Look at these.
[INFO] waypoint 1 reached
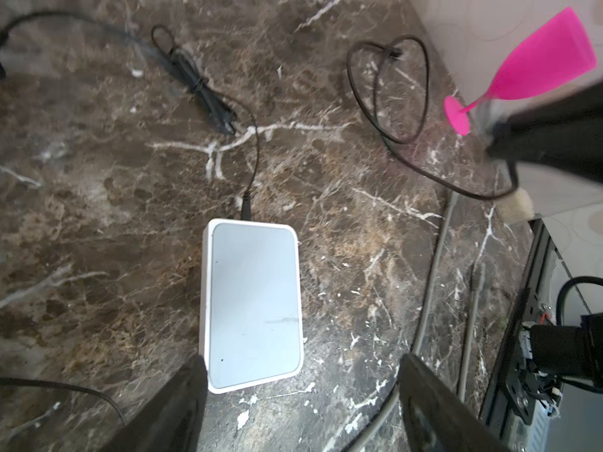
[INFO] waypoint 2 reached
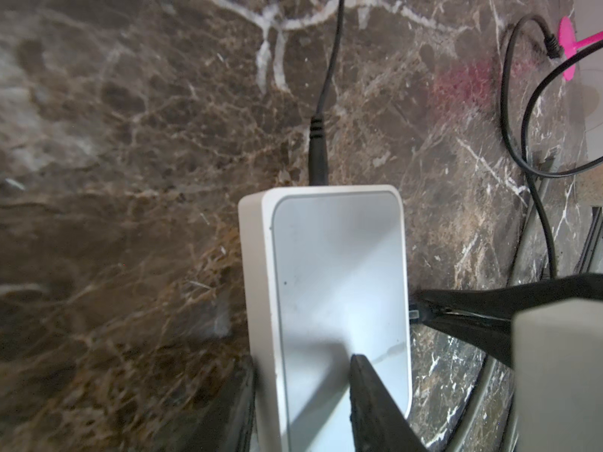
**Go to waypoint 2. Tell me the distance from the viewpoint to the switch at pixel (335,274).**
About 9.1 centimeters.

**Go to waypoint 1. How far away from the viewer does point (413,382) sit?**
About 8.3 centimeters.

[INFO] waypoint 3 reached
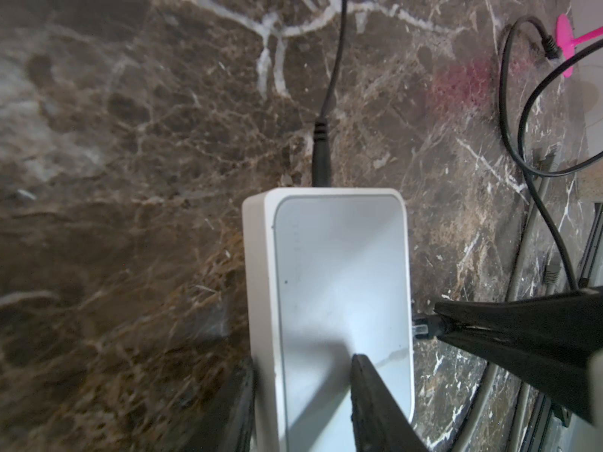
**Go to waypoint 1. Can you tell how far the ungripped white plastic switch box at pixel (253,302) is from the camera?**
About 17.9 centimeters.

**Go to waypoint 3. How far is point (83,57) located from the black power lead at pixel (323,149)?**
About 8.4 centimeters.

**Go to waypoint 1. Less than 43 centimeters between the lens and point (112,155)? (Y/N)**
Y.

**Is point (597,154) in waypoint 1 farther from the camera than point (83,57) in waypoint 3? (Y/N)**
Y.

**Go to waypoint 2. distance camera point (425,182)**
About 16.2 centimeters.

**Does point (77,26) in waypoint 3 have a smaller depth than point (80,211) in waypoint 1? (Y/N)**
Y.

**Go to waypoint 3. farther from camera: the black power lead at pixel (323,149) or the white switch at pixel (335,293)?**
The black power lead.

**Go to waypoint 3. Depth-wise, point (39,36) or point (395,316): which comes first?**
Point (39,36).

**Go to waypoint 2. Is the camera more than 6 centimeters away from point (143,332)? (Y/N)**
Y.

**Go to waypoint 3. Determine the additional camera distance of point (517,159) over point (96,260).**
About 16.7 centimeters.

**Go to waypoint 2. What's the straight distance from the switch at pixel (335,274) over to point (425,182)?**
About 10.7 centimeters.

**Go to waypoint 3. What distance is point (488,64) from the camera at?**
About 21.5 centimeters.

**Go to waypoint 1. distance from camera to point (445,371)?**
About 29.0 centimeters.

